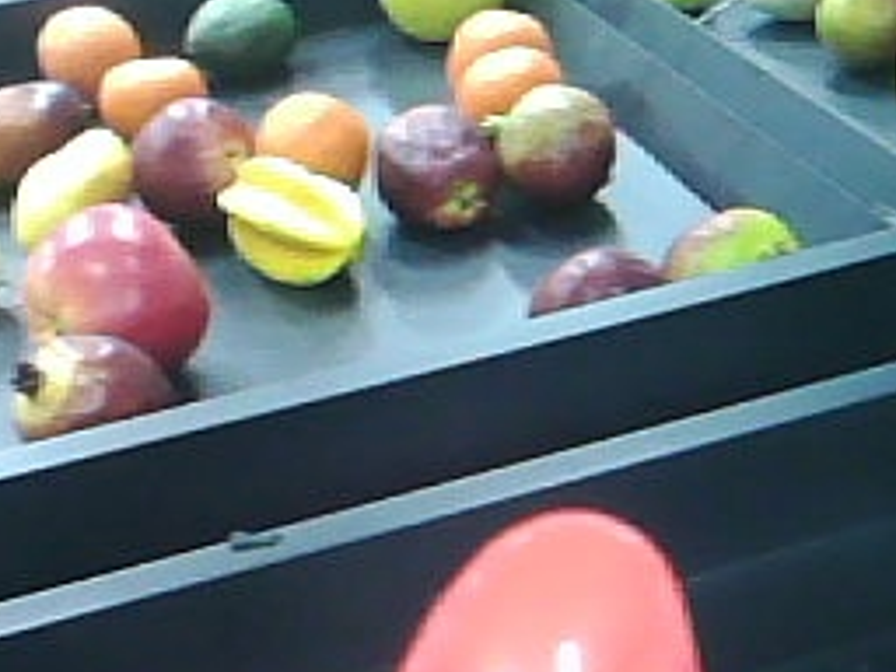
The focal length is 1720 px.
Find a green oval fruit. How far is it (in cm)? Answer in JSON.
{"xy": [239, 33], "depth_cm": 131.9}
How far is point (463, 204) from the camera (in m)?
1.070
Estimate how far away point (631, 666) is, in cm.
15.0
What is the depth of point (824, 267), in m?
0.859
